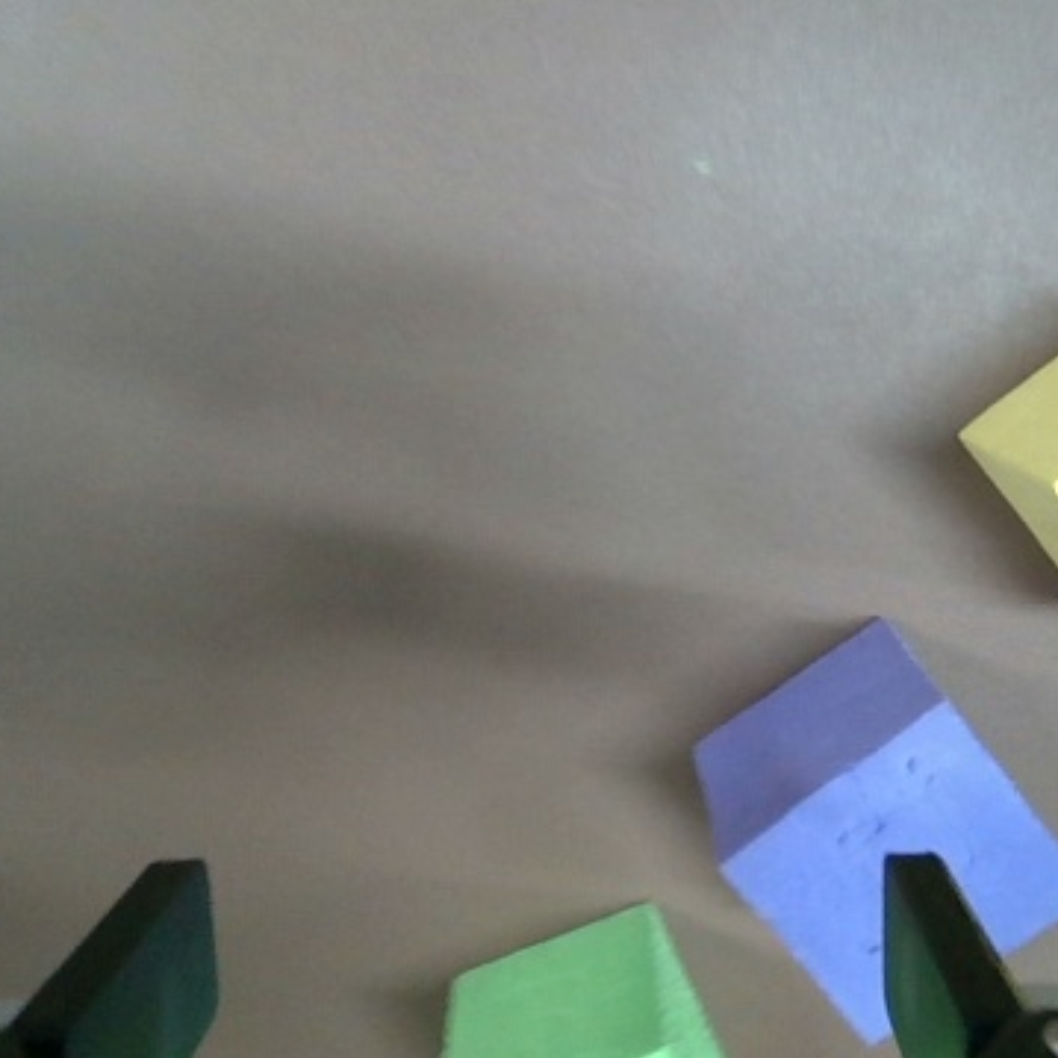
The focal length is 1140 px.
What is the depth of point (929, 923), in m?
0.129
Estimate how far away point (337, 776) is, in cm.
30.1
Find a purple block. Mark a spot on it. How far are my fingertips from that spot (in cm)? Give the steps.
Where the fingertips would meet: pixel (550, 871), depth ≈ 16.4 cm
Purple block: pixel (850, 767), depth ≈ 24.1 cm
Forward = object depth − fingertip depth = 24.1 − 16.4 = 7.7 cm
Right of the fingertips ≈ 5.8 cm
Down from the fingertips ≈ 0.6 cm
Total distance = √(forward² + right² + down²) = √(7.7² + 5.8² + 0.6²) = 9.7 cm
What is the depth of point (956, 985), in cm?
11.7
